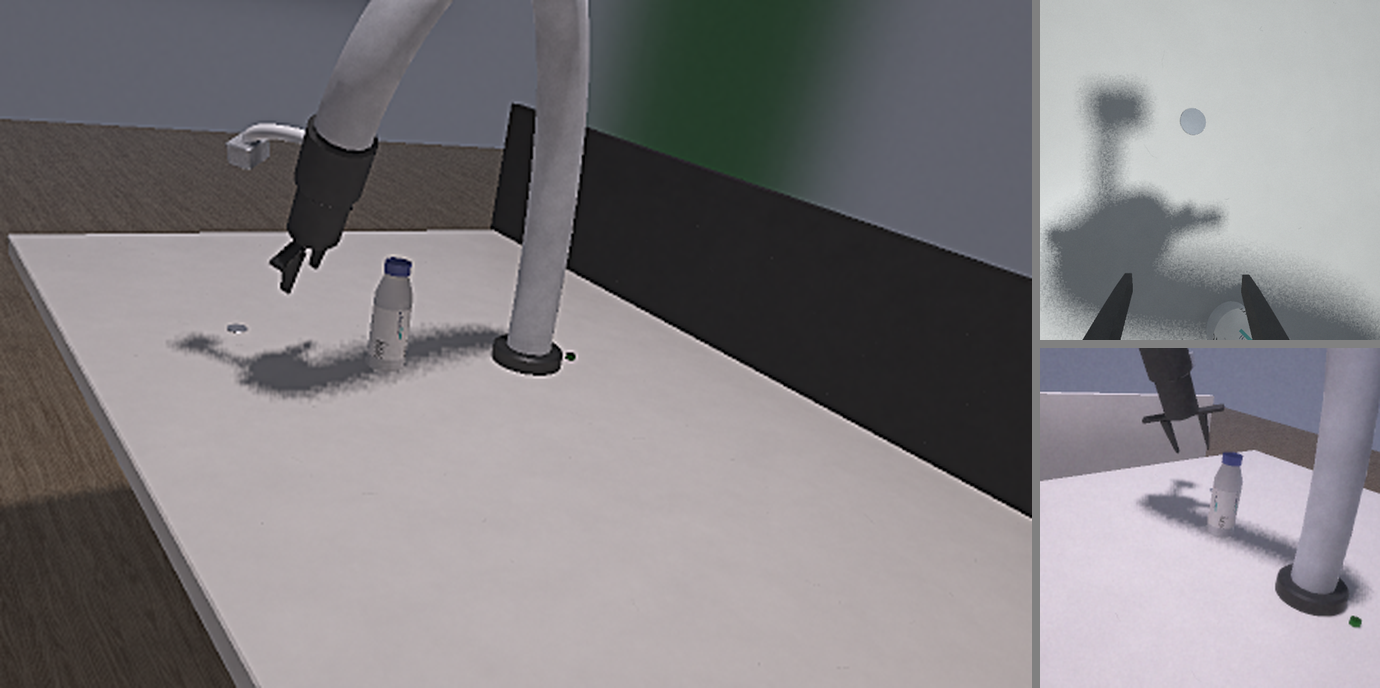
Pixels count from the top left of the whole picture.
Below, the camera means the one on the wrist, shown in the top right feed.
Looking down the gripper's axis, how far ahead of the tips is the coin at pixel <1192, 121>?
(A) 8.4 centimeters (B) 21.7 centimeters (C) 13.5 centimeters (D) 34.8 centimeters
(C)

